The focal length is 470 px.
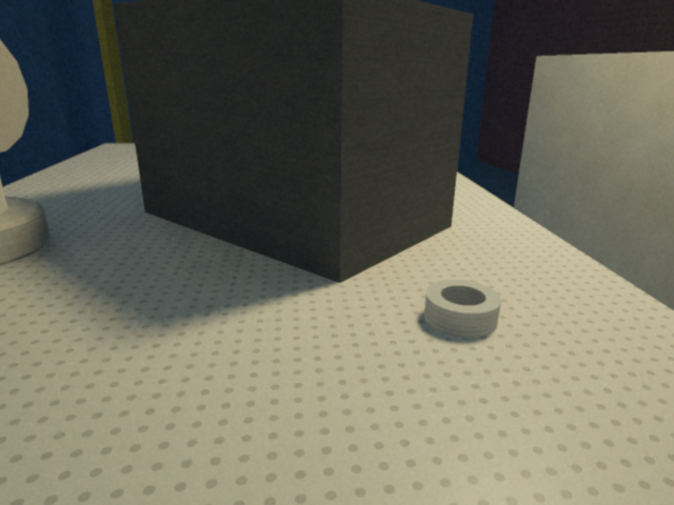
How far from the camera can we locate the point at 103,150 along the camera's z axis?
947mm

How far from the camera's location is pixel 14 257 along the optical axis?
0.43 meters

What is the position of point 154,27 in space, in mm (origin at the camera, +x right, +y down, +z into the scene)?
(-171, -213, 458)

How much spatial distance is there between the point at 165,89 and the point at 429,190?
279mm

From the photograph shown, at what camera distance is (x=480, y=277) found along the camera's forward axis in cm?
40.3

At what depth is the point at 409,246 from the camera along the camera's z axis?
466 mm

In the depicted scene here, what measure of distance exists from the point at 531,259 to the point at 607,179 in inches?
19.59

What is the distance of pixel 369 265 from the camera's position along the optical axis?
0.42 m

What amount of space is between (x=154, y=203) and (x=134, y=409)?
347mm

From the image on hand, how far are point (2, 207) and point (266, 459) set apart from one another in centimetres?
37.9

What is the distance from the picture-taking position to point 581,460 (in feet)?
0.69

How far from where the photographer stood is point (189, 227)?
1.699 feet

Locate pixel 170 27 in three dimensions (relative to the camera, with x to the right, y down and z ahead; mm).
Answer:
(-152, -206, 442)

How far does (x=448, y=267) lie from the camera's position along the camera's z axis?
1.384ft

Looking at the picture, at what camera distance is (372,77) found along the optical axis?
35.7cm

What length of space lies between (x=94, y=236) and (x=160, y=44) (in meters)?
0.20

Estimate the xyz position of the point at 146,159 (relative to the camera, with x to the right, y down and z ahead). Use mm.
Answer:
(-208, -103, 534)
